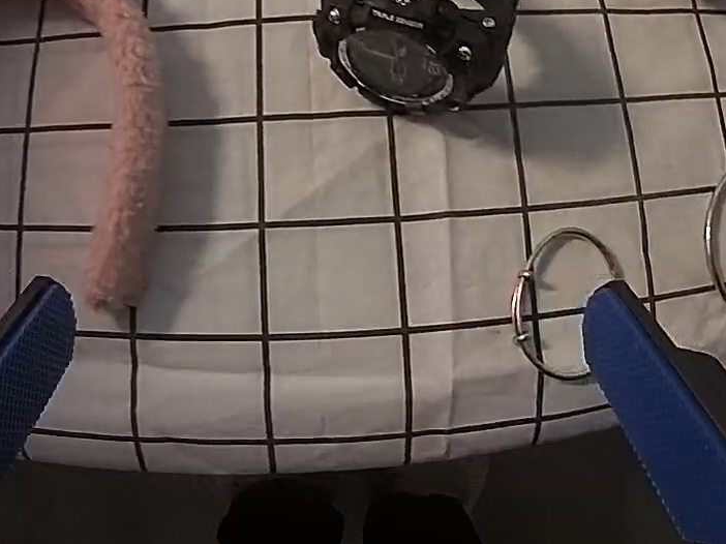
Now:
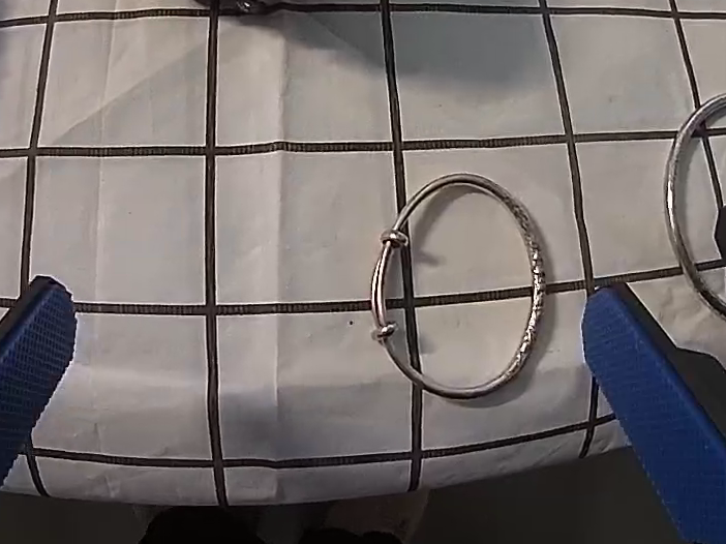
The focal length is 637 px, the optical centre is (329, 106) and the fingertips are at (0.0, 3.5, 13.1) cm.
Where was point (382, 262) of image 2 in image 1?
[518, 291]
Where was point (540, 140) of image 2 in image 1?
[620, 199]
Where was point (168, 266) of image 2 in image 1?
[373, 302]
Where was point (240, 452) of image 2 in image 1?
[424, 426]
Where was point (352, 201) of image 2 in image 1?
[496, 250]
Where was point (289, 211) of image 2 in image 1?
[455, 259]
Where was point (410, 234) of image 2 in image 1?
[535, 271]
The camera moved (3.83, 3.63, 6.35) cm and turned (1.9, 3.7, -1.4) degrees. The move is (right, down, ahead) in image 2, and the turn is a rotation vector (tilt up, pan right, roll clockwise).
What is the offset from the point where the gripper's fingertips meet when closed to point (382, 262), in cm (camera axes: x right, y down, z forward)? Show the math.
Same point in image 1: (518, 291)
Lens distortion: too large to triangulate
Depth ≈ 14.6 cm
Right of the camera = (x − centre x) × depth / focal length = (382 − 329) × 14.6 / 637 = 1.2 cm
Down from the camera = (y − centre y) × depth / focal length = (262 − 106) × 14.6 / 637 = 3.6 cm
Offset = (right, down, depth) − fingertips = (1.2, 3.6, 14.6) − (0.0, 3.5, 13.1) = (1.2, 0.1, 1.5) cm
Would the fingertips close on that exact spot? maybe
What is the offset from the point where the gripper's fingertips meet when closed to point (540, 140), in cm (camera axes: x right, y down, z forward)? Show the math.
Same point in image 1: (620, 199)
Lens distortion: too large to triangulate
Depth ≈ 16.3 cm
Right of the camera ≈ 5.6 cm
Down from the camera ≈ 0.9 cm
Offset = (right, down, depth) − fingertips = (5.6, 0.9, 16.3) − (0.0, 3.5, 13.1) = (5.6, -2.6, 3.2) cm
Would the fingertips close on that exact spot? no
